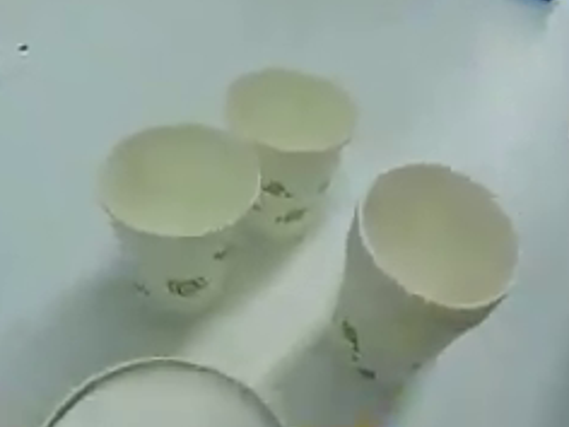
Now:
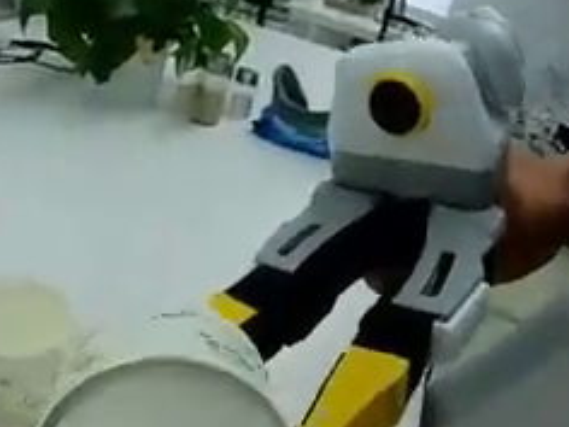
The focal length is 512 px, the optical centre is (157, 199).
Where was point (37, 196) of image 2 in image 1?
[257, 11]
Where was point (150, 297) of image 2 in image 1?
[399, 113]
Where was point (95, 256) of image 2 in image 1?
[333, 69]
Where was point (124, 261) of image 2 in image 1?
[364, 75]
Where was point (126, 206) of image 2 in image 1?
[354, 22]
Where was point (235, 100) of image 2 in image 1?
out of view
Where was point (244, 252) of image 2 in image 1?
[483, 75]
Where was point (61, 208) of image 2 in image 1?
[286, 22]
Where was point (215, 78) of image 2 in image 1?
out of view
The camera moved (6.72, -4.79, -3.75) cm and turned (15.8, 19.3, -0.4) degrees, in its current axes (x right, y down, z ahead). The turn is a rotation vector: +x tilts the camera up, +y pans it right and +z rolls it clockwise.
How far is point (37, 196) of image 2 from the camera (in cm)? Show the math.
In image 1: (257, 11)
Lens distortion: too large to triangulate
Depth by eye ≈ 59.9 cm
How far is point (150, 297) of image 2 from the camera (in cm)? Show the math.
In image 1: (399, 113)
Lens distortion: too large to triangulate
Depth by eye ≈ 47.8 cm
